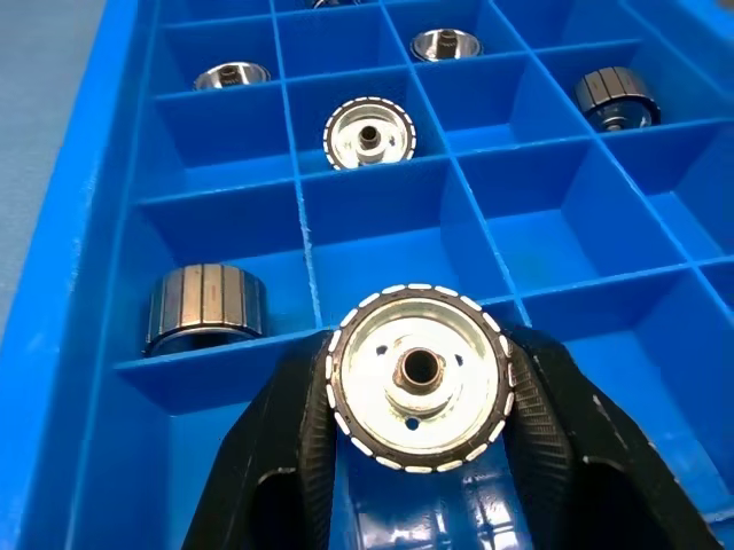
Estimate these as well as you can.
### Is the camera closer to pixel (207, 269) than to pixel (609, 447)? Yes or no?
No

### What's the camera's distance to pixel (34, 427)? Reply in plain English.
The scene depth at pixel (34, 427) is 3.1 in.

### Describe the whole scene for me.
A black two-fingered gripper is holding a round, silver metal part with a hollow centre post and a segmented rim. Below it is a blue tray split into compartments, a few of which hold similar parts at different angles. Many of the compartments are empty.

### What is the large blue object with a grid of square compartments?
A divided tray

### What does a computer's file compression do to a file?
Makes it take up less space

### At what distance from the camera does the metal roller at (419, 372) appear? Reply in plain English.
The scene depth at the metal roller at (419, 372) is 3.6 in.

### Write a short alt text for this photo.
A black gripper holds a round metal part above a blue compartment tray with more parts in it.

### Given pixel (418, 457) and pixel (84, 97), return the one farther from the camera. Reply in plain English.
Looking at pixel (418, 457) and pixel (84, 97), the one further back is pixel (84, 97).

